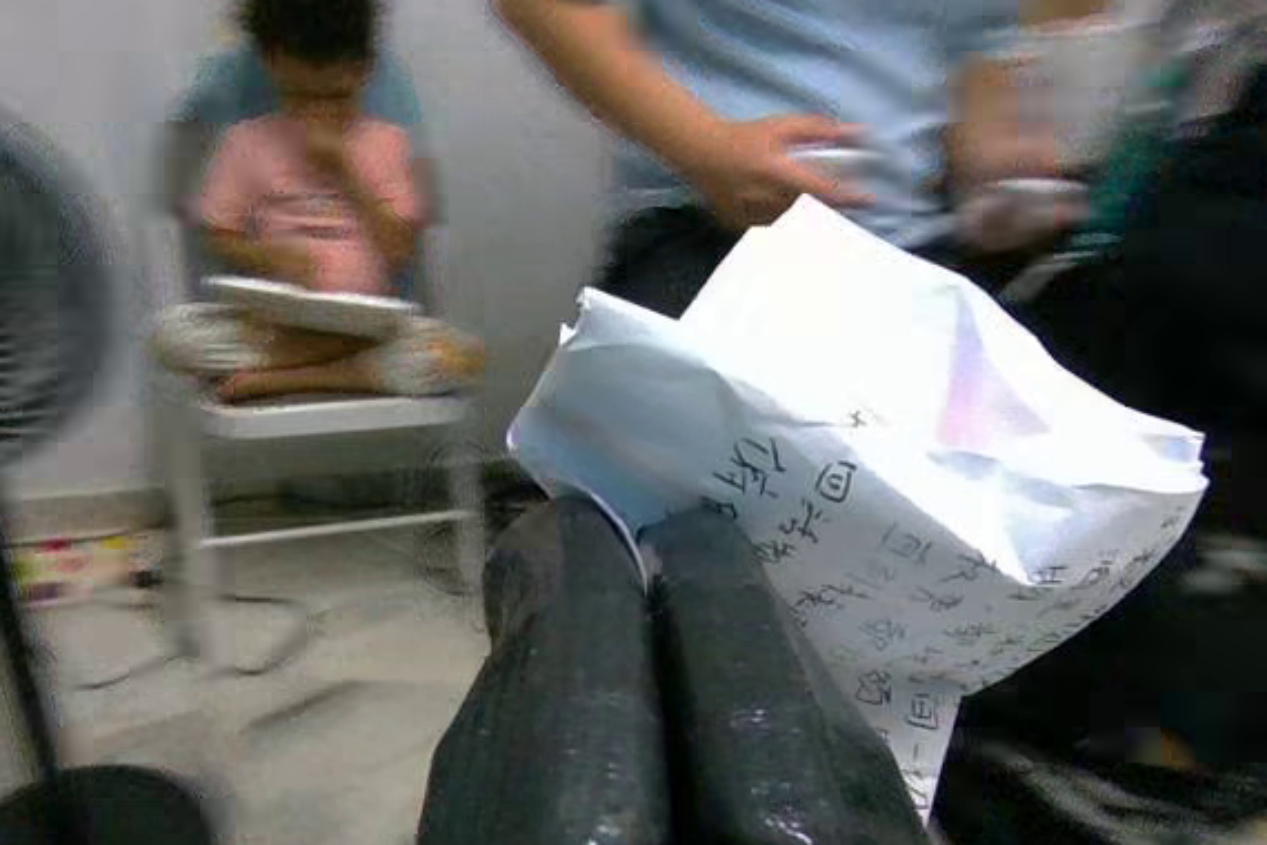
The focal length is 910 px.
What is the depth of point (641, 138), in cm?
83.0
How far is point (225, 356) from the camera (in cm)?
110.2
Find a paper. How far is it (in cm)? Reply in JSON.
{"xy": [948, 503], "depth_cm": 9.5}
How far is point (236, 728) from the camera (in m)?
1.15
